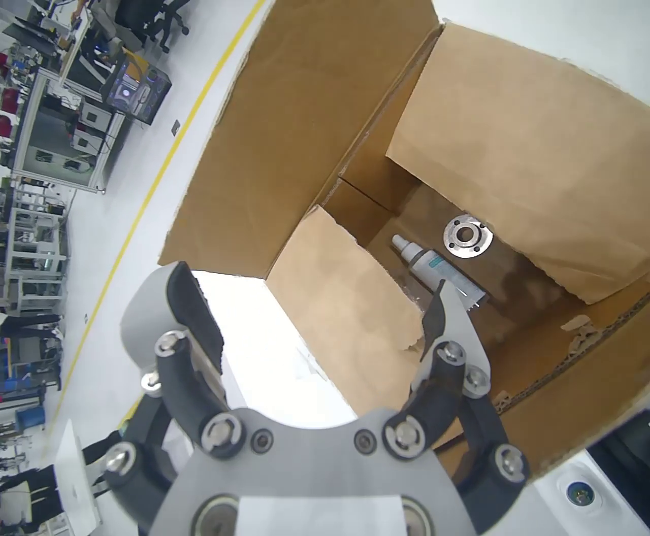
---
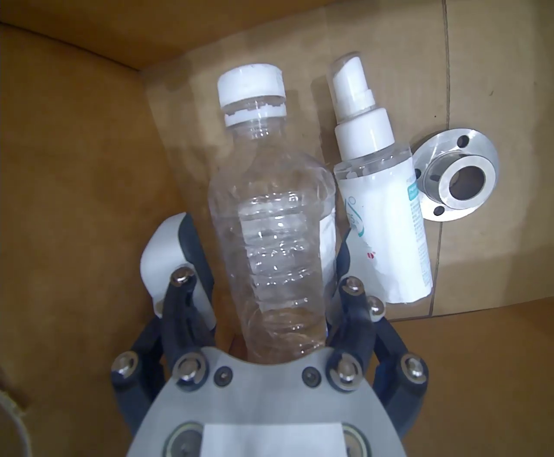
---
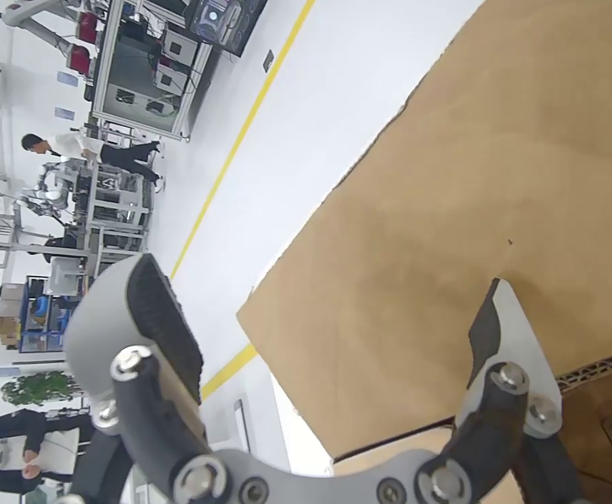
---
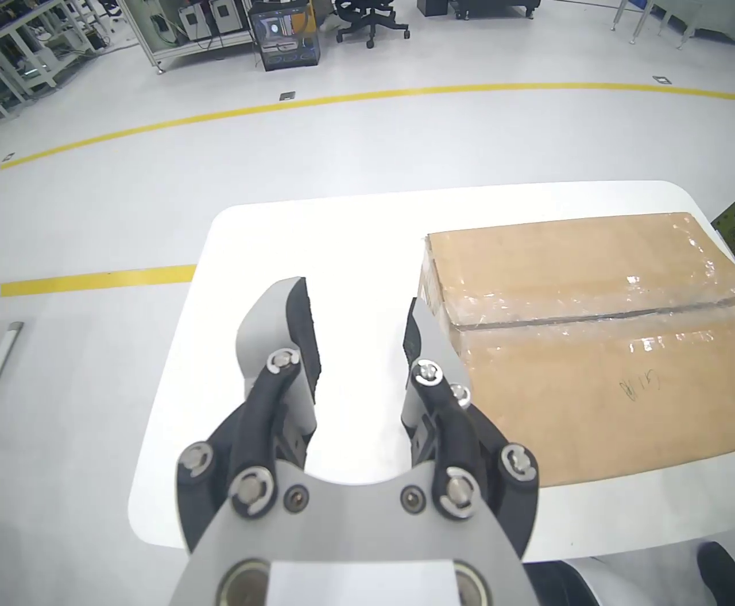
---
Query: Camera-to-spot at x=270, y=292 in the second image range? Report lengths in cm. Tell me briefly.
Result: Depth: 9.1 cm.
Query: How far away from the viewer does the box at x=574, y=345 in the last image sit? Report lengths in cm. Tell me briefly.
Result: It's roughly 22.2 cm from the lens.
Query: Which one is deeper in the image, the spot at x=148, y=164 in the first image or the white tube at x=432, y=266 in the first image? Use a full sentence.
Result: The more distant is the spot at x=148, y=164 in the first image.
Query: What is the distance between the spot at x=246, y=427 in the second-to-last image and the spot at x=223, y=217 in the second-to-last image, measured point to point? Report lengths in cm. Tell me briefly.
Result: Around 148.6 cm.
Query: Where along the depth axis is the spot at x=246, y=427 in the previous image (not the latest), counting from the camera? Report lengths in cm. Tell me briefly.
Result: 189.1 cm, roughly.
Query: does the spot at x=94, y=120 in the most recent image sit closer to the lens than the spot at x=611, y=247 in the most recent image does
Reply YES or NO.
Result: NO.
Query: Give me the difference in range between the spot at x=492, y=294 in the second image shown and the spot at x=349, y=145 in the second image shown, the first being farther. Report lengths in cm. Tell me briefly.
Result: by 4.3 cm
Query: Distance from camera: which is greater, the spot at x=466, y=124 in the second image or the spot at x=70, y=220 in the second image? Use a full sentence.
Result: It would be the spot at x=466, y=124 in the second image.
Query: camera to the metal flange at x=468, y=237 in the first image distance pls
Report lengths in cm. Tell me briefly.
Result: The depth is 31.9 cm.
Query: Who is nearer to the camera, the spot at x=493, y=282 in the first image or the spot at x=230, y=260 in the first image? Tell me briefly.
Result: The spot at x=230, y=260 in the first image is closest.
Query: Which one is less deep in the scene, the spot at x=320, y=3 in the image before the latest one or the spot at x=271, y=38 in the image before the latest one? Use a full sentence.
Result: The spot at x=320, y=3 in the image before the latest one is nearer.
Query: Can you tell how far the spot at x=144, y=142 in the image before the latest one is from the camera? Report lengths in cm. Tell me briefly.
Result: 514.1 cm, roughly.
